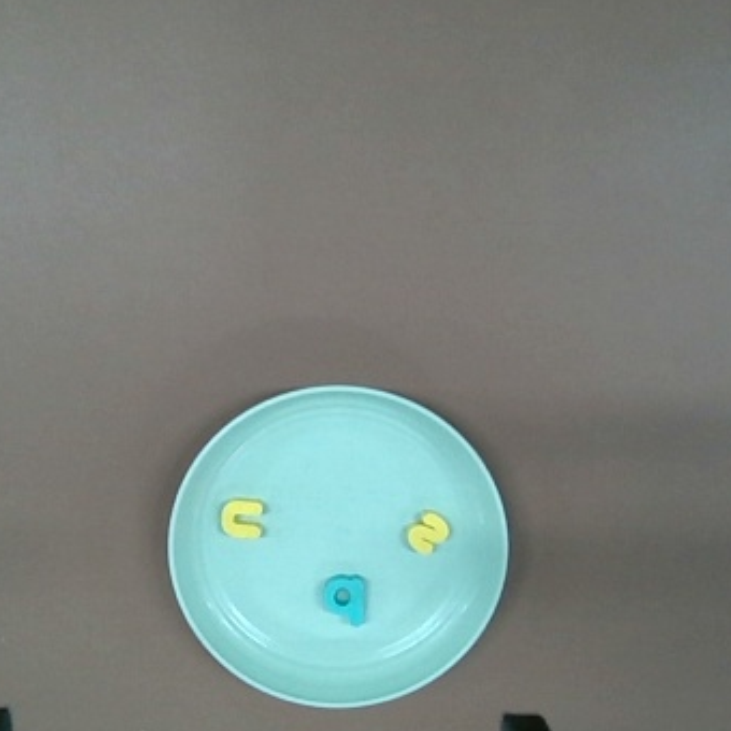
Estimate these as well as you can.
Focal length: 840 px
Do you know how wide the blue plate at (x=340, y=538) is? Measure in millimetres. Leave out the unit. 198
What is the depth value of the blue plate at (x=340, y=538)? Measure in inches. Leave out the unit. 20.0
